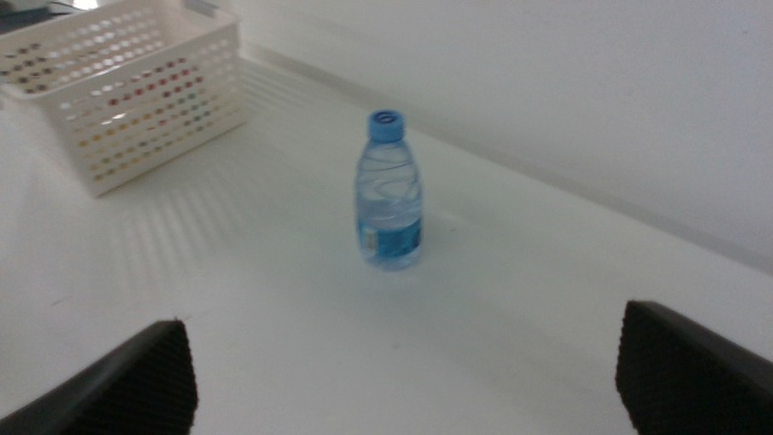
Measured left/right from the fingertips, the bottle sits 0.003 metres left.
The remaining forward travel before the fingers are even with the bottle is 0.384 metres.
